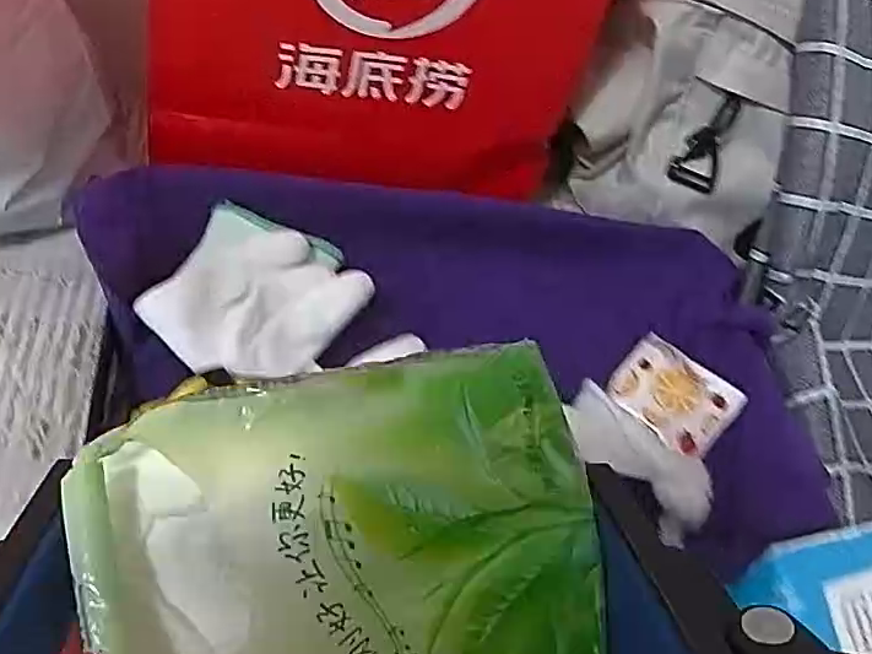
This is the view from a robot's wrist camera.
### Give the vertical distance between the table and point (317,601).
0.190 m

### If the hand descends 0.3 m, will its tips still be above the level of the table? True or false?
false

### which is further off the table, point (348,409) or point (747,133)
point (348,409)

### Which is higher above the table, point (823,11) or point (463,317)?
point (823,11)

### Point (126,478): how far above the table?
0.192 m

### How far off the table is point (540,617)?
0.191 m

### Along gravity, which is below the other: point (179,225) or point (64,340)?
point (64,340)

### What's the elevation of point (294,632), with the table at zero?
0.189 m

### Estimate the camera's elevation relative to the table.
0.281 m

